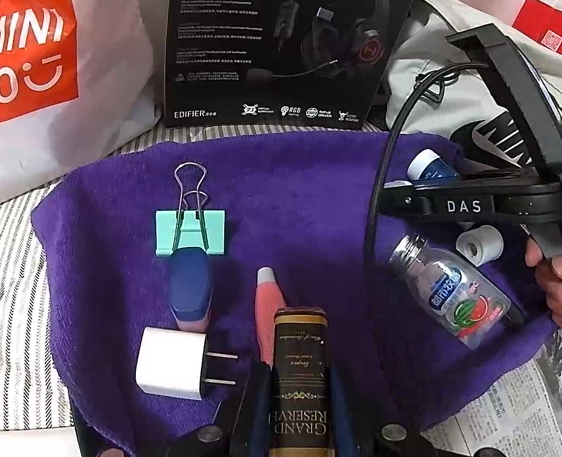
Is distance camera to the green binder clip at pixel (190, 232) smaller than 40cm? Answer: Yes
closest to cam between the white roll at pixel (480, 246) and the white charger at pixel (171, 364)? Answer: The white charger
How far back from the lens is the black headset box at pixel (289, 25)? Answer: 24.1cm
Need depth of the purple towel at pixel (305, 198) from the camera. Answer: 24.0cm
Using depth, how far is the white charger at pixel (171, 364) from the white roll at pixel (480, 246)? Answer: 21.9cm
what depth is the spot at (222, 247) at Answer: 18.9cm
